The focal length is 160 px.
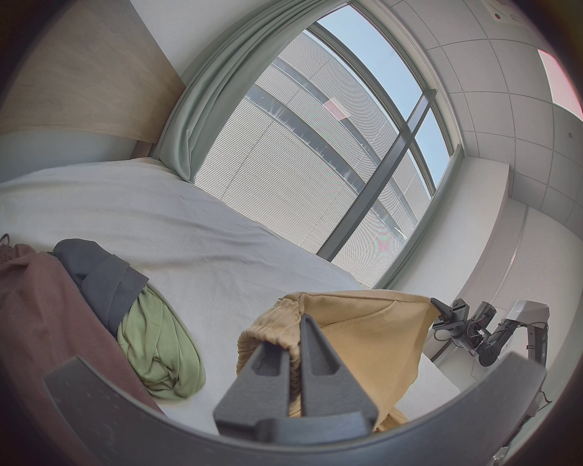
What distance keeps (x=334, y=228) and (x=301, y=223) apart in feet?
1.188

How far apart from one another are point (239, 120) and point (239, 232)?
786 mm

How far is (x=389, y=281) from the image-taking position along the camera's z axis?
173.2cm

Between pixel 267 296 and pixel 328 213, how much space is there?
112.9 centimetres

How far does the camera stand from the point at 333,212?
1422mm

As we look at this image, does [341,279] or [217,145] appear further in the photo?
[341,279]

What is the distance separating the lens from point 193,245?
378 mm

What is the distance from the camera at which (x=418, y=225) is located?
5.289 ft

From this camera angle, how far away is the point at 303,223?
1353mm

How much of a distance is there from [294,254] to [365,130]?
1290 mm

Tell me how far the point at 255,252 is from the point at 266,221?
2.108 feet

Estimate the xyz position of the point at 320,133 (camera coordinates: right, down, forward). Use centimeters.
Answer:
(23.2, -79.4, 110.4)

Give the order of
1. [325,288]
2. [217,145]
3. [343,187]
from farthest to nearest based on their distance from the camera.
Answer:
[343,187] → [217,145] → [325,288]

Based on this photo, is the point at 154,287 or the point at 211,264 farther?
the point at 211,264

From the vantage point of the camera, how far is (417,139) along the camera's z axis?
1.310m

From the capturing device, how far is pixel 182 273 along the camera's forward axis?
0.912 ft

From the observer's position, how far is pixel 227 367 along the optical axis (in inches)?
7.04

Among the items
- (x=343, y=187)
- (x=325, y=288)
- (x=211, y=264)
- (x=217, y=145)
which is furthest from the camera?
(x=343, y=187)

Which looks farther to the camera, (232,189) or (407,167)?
(407,167)

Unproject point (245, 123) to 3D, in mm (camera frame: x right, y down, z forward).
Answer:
(-307, -745, 899)

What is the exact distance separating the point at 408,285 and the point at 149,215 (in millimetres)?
2315

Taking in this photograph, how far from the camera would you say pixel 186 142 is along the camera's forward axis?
691 millimetres

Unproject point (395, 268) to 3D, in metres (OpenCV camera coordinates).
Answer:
(1.282, 0.426, 1.695)
